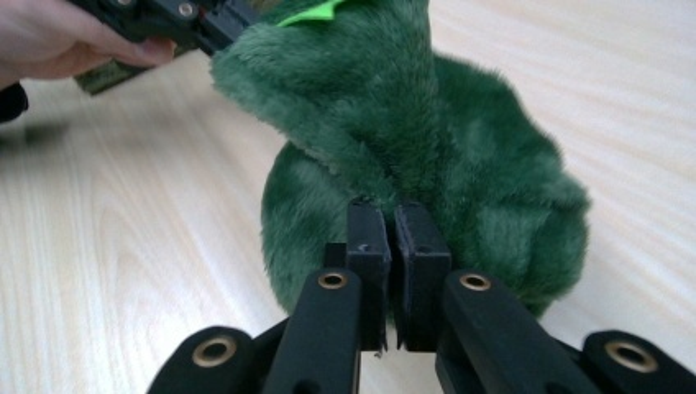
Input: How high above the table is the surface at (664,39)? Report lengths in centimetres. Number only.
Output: 0.0
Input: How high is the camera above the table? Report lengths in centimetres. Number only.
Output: 16.0
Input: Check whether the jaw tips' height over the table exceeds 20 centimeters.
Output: No
